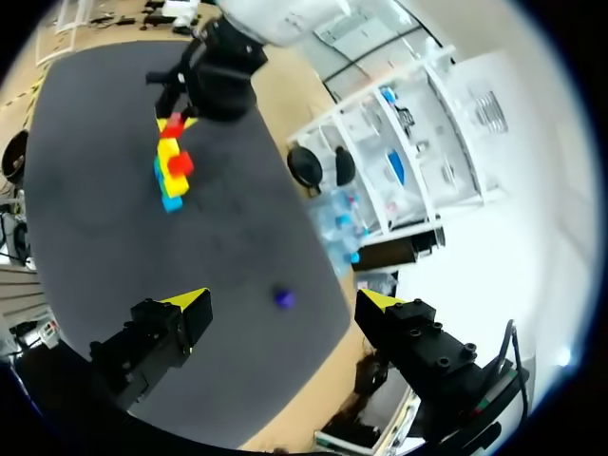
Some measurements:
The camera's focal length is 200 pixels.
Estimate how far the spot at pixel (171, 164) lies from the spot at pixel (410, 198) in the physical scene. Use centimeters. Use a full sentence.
The vector from the spot at pixel (410, 198) to the spot at pixel (171, 164) has a length of 186.0 cm.
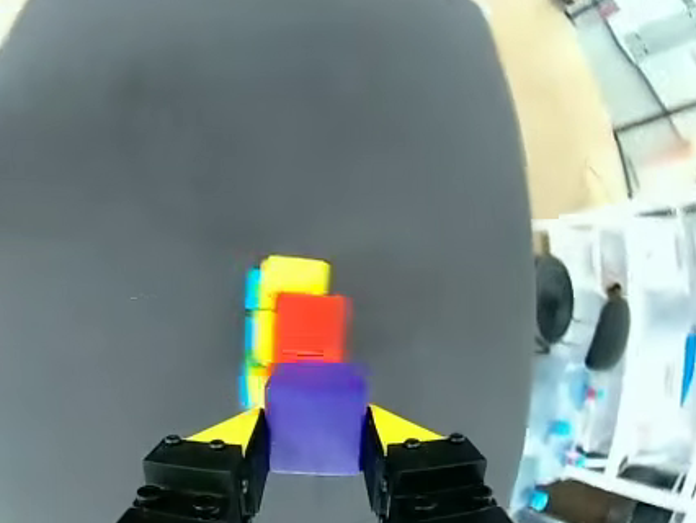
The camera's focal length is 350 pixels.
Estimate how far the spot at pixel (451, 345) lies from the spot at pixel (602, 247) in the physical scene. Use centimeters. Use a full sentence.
The vector from the spot at pixel (602, 247) to the spot at pixel (451, 345) has a length of 128.3 cm.
